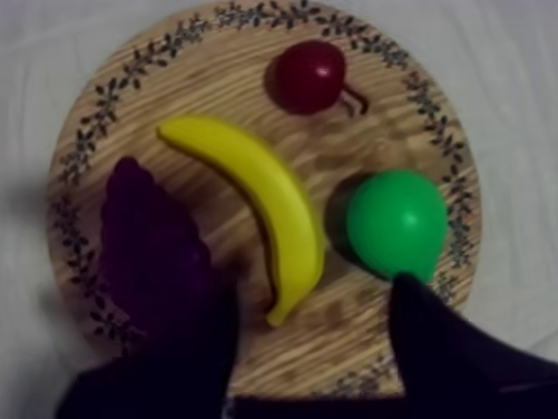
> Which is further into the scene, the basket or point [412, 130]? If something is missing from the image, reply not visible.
not visible
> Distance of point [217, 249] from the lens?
approximately 301 millimetres
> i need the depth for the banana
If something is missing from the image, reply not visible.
approximately 274 millimetres
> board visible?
yes
